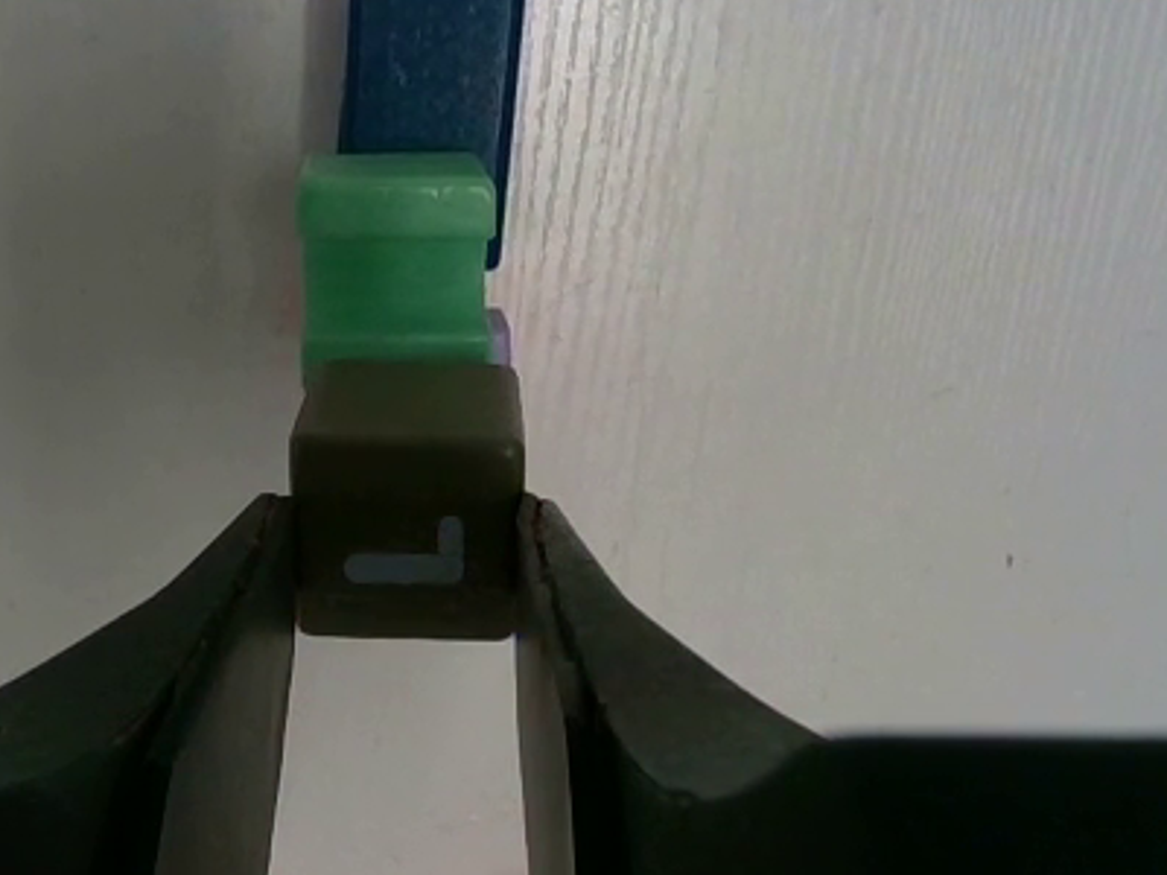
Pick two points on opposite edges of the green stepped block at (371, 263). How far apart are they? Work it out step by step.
Actual size ≈ 2.8 cm
Edges: (304, 263), (482, 263)
Apparent size = 482 - 304 = 178 px
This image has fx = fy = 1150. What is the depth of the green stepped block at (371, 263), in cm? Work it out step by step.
Depth = focal length × actual size / apparent size = 1150 × 2.8 / 178 = 18.1 cm
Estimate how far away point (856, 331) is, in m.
0.27
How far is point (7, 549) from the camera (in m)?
0.27
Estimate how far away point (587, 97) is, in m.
0.24
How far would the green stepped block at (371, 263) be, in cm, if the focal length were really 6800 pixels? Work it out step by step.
Depth = focal length × actual size / apparent size = 6800 × 2.8 / 178 = 107.0 cm
